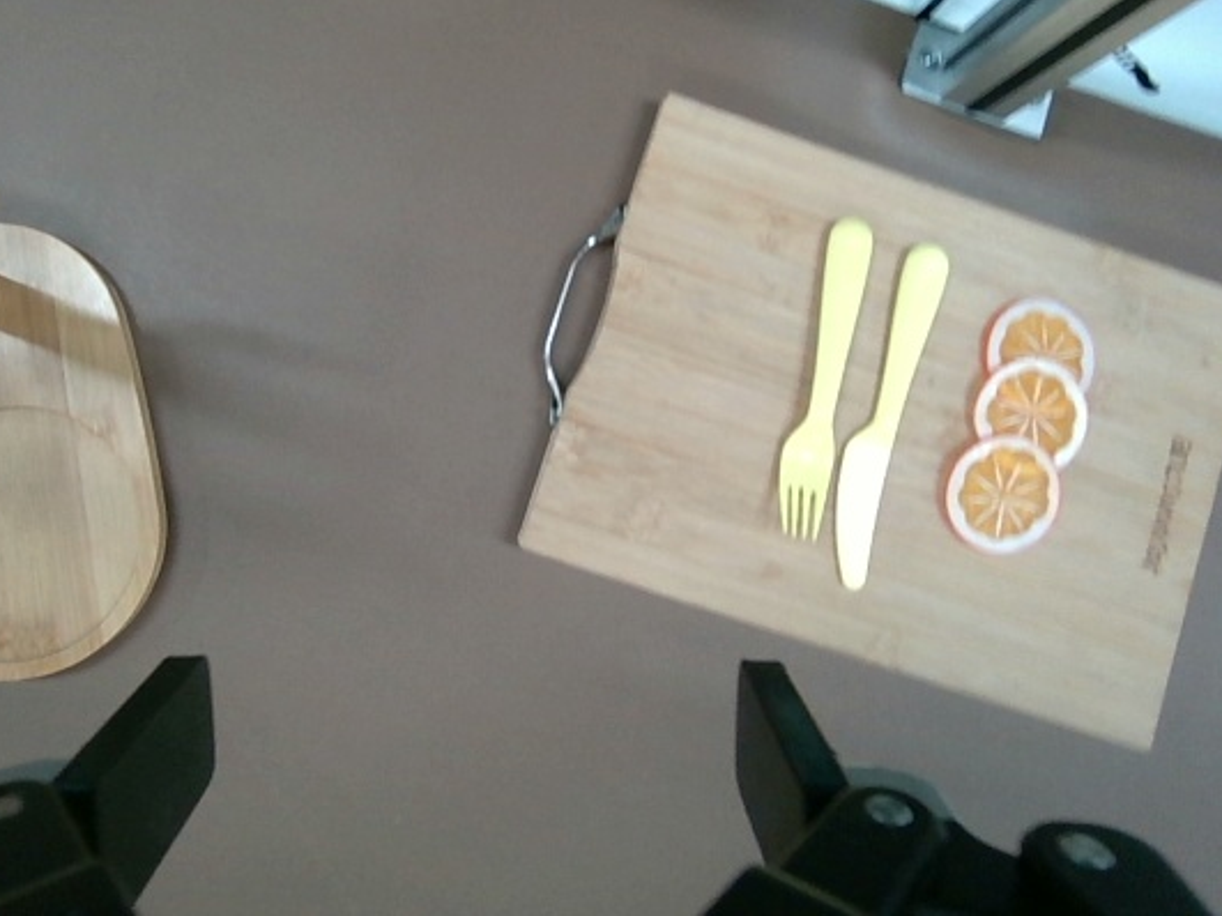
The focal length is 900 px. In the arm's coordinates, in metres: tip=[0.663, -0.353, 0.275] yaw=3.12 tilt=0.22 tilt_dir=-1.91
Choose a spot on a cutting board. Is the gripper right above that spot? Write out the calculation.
Cutting board: at (652, 491)
Where the gripper would land: (473, 566)
Error right in the image ~ 0.086 m
Error up in the image ~ 0.036 m
Image right, in the arm's axes = (cos(yaw), sin(yaw)) = (cos(3.12), sin(3.12)) = (-1.000, 0.022)
Image up, in the arm's axes = (-sin(yaw), cos(yaw)) = (-0.022, -1.000)
Move = error right * image right + error up * image up = 0.086 * (-1.000, 0.022) + 0.036 * (-0.022, -1.000) = (-0.087, -0.034) m
New position = tip + move = (0.663, -0.353) + (-0.087, -0.034) = (0.576, -0.387) m
Length of the move = sqrt((-0.087)**2 + (-0.034)**2) = 0.093 m
Lined up (within 0.02 m)? 0.093 >= 0.02, so no
